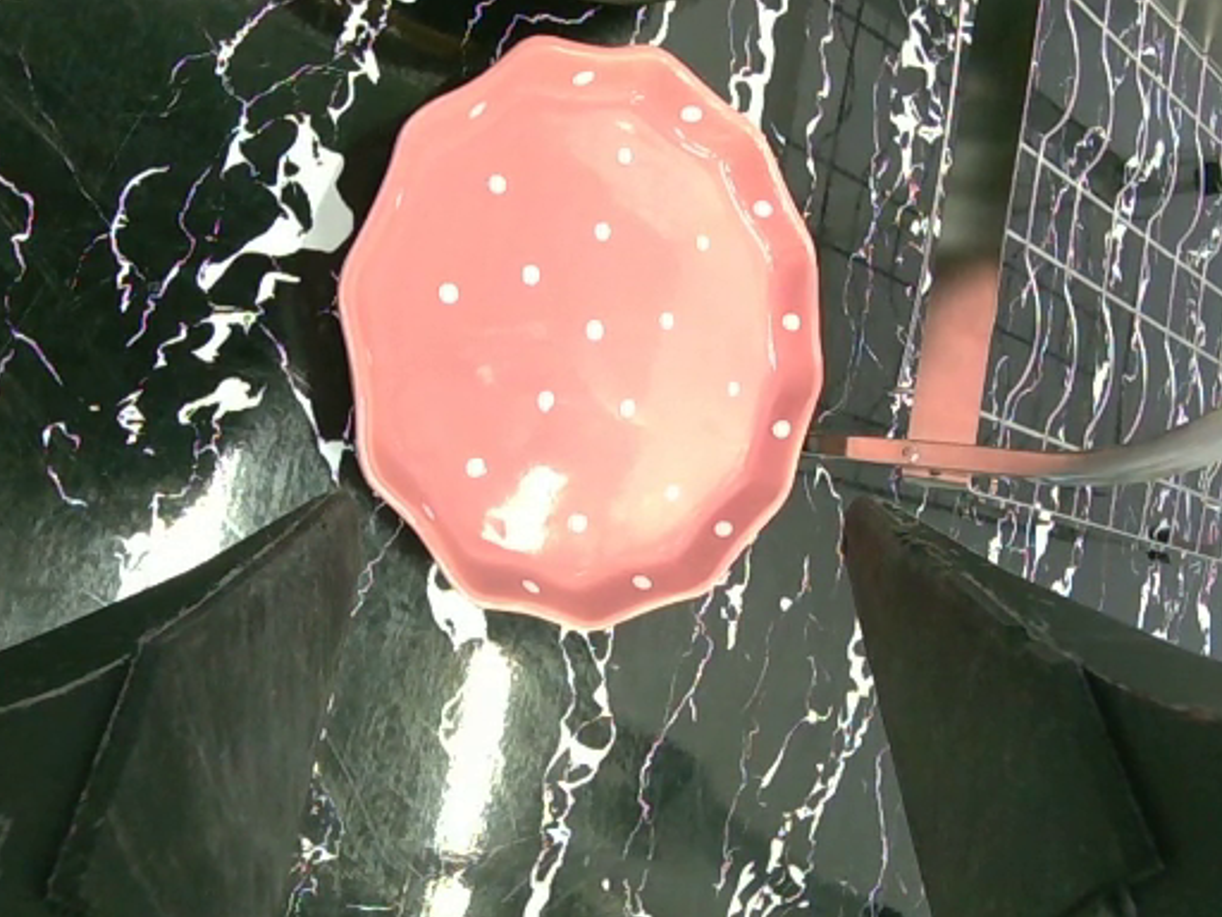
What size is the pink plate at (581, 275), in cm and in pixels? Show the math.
True span ≈ 19.1 cm
Edge pixels: (561, 42), (600, 625)
Span in pixels = sqrt((600 - 561)^2 + (625 - 42)^2) = 584 px
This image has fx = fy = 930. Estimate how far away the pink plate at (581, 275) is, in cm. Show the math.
Distance = focal length * true span / span in pixels = 930 * 19.1 / 584 = 30.4 cm
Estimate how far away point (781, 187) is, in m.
0.36
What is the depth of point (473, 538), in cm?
29.8
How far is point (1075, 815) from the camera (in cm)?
7.6
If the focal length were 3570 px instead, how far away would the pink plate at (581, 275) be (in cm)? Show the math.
Distance = focal length * true span / span in pixels = 3570 * 19.1 / 584 = 116.8 cm
